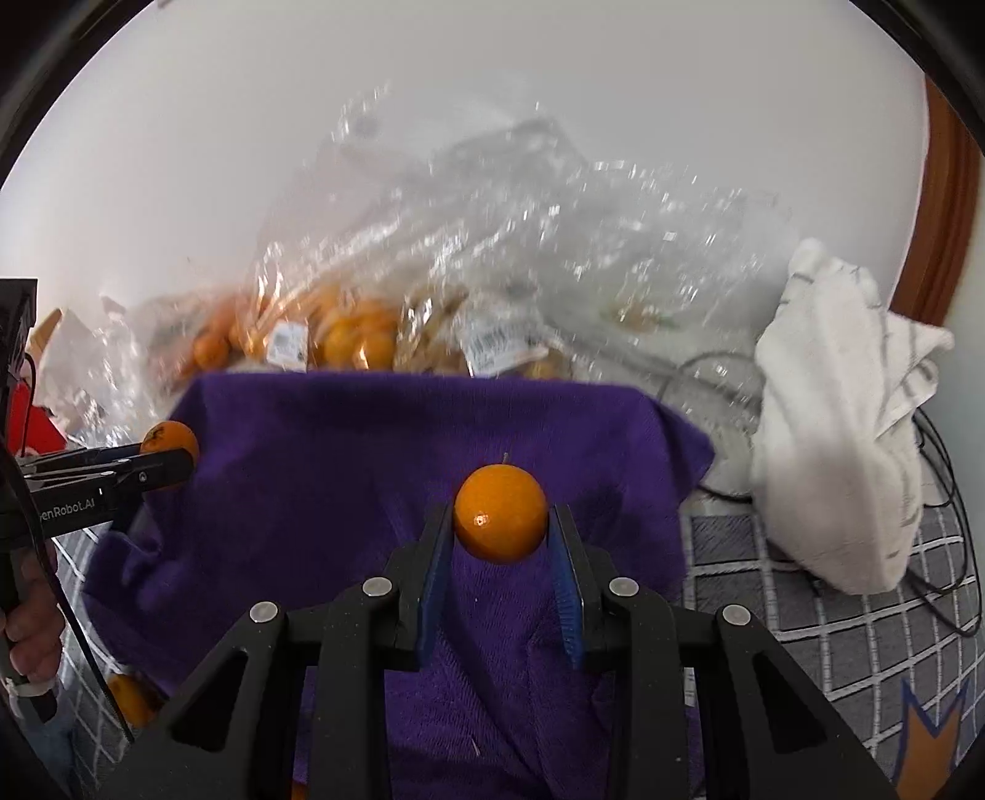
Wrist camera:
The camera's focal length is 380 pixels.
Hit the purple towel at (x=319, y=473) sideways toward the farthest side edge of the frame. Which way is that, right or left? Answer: right
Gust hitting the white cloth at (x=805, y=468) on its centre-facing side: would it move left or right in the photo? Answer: right
